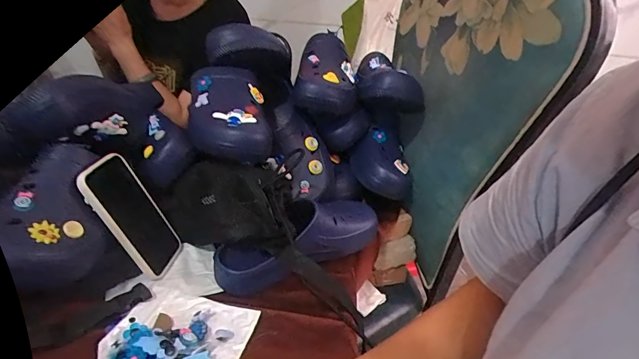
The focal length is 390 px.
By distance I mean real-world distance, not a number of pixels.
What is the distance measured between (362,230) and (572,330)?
1.375 ft

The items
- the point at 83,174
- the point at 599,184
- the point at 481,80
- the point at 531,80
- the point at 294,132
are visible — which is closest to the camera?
the point at 599,184

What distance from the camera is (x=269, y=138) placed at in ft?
1.82

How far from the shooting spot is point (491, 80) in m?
0.57

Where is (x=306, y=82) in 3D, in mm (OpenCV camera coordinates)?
(-21, -161, 643)

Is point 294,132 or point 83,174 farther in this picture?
point 294,132

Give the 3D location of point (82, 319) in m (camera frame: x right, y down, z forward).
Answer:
(-0.269, 0.159, 0.441)

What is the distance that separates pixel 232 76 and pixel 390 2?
0.69 metres

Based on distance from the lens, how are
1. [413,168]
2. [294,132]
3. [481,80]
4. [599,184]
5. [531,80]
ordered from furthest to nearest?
[413,168] > [294,132] > [481,80] > [531,80] > [599,184]

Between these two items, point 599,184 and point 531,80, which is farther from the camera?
point 531,80

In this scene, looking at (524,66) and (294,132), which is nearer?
(524,66)

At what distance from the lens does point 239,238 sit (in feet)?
1.76

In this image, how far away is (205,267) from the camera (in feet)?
1.81

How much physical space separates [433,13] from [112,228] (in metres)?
0.61

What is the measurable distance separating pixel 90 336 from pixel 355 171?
1.652ft

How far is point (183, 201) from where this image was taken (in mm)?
554

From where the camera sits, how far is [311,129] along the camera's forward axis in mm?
684

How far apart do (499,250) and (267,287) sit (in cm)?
31.5

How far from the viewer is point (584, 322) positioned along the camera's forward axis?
0.583ft

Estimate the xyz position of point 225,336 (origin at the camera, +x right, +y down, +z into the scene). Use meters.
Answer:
(-0.106, 0.177, 0.440)

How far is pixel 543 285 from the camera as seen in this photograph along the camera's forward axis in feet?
0.72

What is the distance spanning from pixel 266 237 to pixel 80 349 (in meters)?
0.24

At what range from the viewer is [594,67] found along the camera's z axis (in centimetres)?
46.8
